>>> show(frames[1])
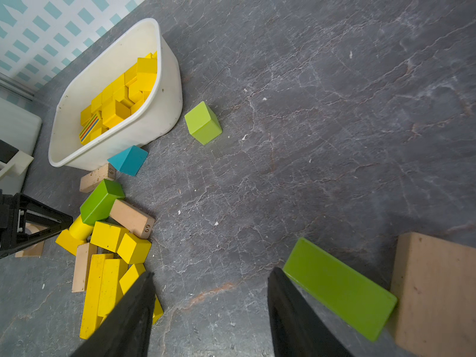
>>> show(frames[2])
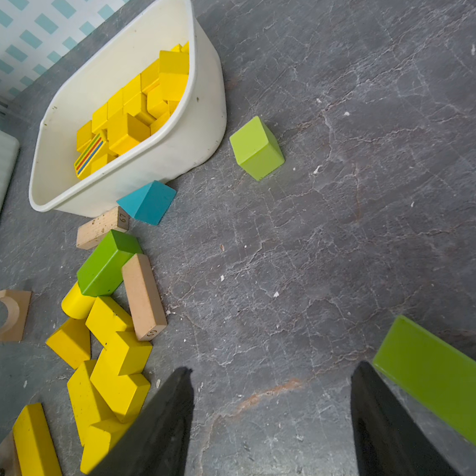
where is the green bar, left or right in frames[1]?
right
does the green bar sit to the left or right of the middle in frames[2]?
left
